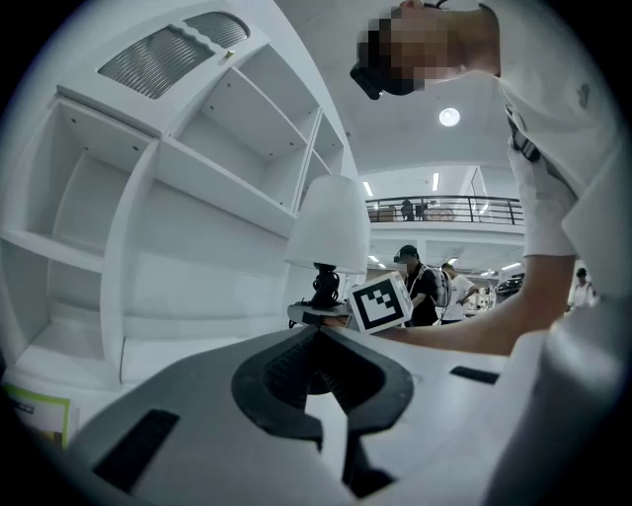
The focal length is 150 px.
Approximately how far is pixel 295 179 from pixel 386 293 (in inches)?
19.84

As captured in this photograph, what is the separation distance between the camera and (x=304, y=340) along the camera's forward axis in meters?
0.09

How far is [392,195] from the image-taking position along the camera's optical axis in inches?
178.44

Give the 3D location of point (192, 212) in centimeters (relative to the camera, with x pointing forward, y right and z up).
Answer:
(44.1, -44.7, 13.7)

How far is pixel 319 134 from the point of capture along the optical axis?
31.03 inches

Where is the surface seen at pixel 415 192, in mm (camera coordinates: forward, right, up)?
(4129, 3232, 1903)

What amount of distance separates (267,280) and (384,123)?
196.95 inches

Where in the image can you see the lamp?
(331,232)

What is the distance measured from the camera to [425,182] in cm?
387.2

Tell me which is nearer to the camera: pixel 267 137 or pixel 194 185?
pixel 194 185

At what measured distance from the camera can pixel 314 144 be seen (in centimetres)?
87.6

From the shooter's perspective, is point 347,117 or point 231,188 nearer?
point 231,188

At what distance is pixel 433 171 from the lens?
11.841 ft

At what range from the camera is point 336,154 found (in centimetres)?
87.1

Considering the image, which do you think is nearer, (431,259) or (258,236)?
(258,236)

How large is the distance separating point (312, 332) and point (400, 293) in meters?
0.13

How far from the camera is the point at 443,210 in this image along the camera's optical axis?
11.848ft

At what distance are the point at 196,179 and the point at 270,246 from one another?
478 mm
